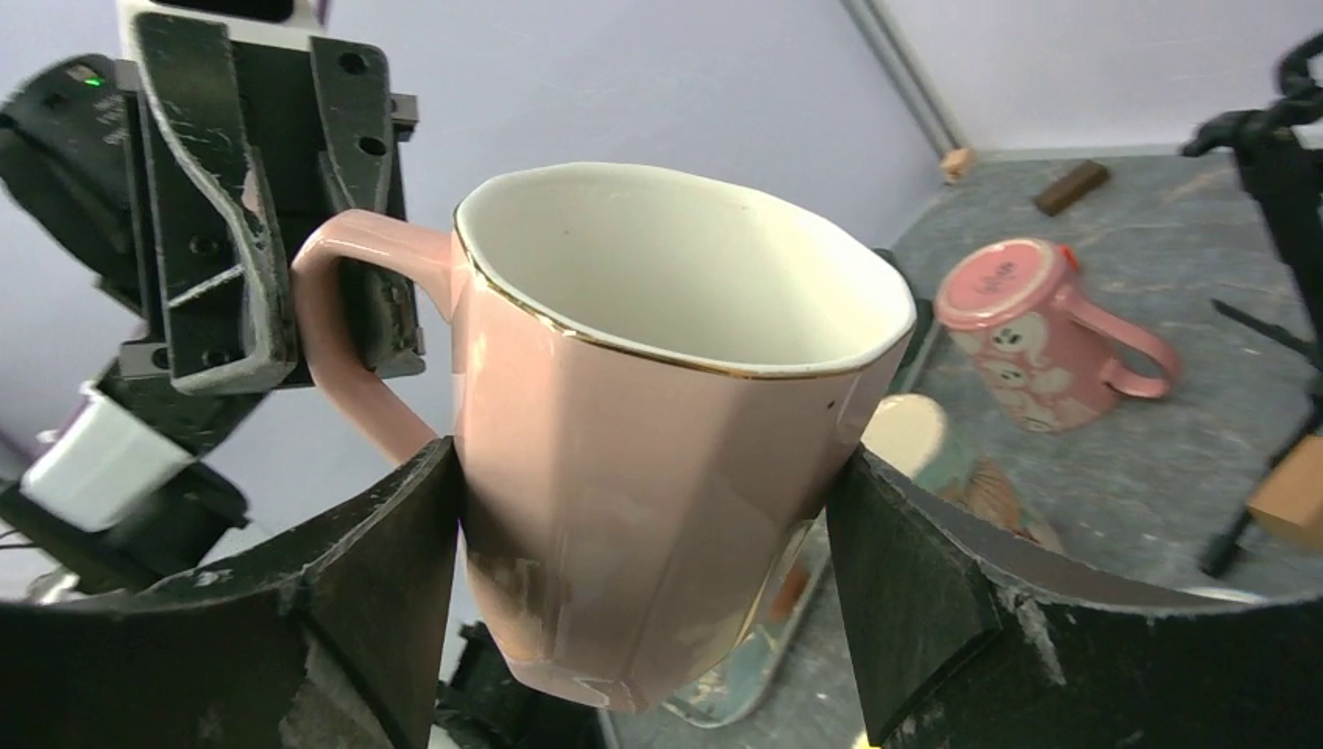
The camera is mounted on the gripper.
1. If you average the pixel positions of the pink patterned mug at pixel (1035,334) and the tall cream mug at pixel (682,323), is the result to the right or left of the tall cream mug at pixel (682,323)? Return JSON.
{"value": "right"}
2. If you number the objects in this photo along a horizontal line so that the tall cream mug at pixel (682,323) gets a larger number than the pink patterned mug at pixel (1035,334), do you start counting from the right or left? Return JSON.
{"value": "right"}
